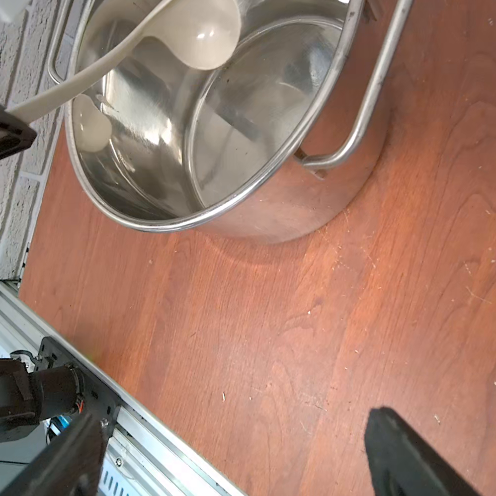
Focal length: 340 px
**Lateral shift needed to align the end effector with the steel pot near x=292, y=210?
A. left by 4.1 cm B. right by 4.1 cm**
B

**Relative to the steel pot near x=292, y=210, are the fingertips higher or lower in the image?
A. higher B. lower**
B

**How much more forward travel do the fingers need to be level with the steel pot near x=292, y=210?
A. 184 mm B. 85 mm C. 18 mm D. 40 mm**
A

